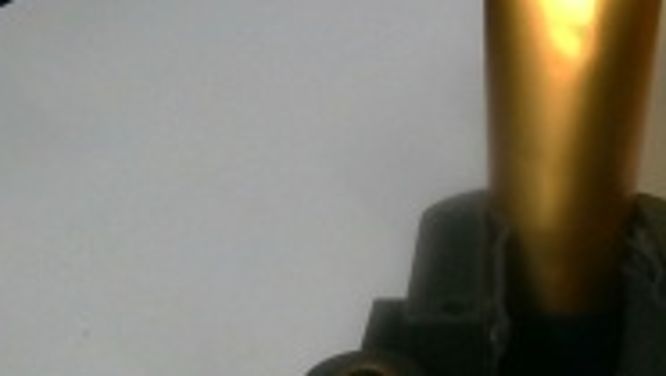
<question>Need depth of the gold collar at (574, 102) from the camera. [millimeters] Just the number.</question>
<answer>82</answer>
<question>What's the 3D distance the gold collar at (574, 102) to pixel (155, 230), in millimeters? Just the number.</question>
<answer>252</answer>
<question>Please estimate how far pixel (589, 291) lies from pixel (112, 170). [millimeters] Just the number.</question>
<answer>285</answer>
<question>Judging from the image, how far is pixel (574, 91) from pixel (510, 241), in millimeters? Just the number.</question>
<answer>20</answer>
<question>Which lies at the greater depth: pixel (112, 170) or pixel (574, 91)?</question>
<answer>pixel (112, 170)</answer>
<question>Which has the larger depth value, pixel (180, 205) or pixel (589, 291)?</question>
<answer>pixel (180, 205)</answer>
